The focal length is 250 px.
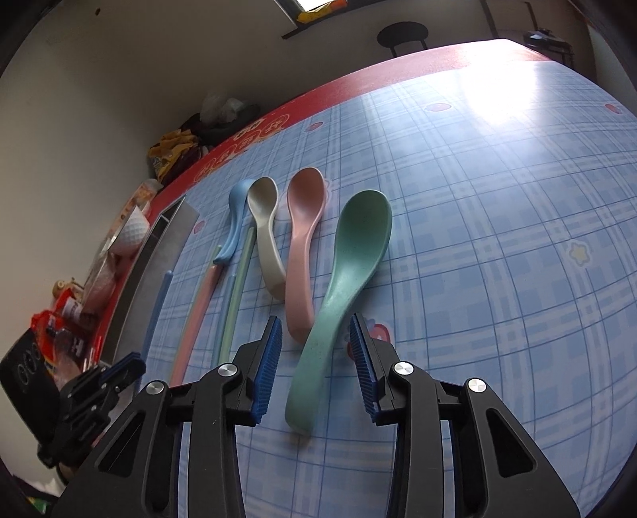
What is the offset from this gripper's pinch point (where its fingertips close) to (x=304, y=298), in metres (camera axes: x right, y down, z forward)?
(-0.006, -0.018, 0.010)

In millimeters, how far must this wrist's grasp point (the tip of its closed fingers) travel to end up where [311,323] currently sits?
7

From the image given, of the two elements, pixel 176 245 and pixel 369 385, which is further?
pixel 176 245

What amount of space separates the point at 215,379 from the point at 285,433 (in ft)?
0.236

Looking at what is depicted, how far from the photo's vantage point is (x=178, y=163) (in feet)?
2.687

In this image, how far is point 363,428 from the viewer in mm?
97

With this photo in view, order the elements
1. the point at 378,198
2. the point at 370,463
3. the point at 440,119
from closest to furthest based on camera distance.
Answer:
the point at 370,463 → the point at 378,198 → the point at 440,119

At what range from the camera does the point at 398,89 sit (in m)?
0.270

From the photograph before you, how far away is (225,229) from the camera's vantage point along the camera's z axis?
0.906 ft

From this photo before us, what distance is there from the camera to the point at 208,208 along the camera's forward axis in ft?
1.159

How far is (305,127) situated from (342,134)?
10.1cm

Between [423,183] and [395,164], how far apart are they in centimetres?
3.8

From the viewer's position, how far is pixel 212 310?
20.7 centimetres

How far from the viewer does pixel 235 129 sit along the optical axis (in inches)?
37.91

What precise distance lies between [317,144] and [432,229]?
202 mm

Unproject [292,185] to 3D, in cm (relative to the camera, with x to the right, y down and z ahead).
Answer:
(-1.9, -7.0, 21.0)

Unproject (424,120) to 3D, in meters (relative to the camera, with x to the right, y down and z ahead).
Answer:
(0.112, -0.146, 0.200)

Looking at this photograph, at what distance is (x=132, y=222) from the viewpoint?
483 millimetres

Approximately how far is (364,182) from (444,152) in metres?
0.073

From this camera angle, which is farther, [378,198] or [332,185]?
[332,185]

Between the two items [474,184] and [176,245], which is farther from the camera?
[176,245]

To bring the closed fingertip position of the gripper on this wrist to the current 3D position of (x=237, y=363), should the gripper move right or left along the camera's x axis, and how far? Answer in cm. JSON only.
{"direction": "left", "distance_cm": 3.0}

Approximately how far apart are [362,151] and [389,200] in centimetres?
8.3

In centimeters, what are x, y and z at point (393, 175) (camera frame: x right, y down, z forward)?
(6.3, -7.1, 17.9)

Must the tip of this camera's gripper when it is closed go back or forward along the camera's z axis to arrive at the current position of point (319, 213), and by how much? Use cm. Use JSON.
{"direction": "forward", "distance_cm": 5.2}

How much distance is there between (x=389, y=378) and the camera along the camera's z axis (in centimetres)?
7.3

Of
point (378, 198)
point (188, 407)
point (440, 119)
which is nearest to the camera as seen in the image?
point (188, 407)
